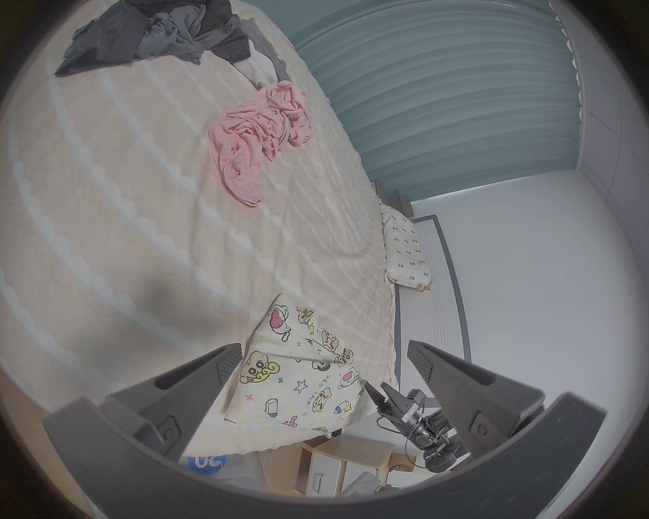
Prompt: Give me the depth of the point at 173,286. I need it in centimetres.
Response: ~15.0 centimetres

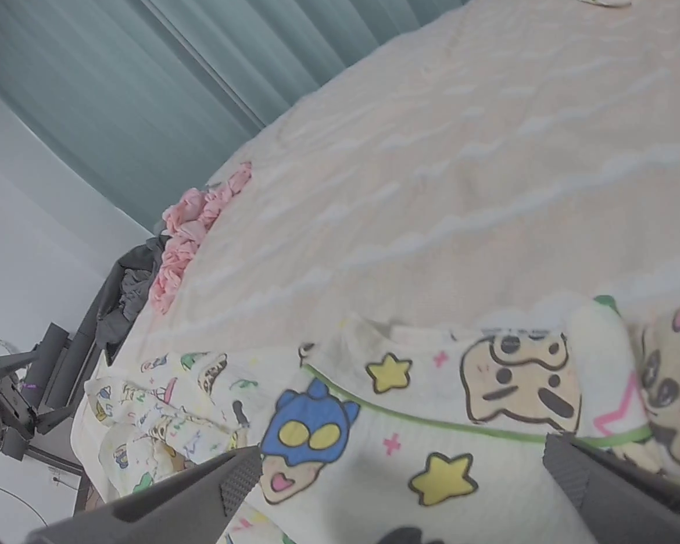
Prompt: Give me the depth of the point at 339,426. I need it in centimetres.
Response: ~11.6 centimetres

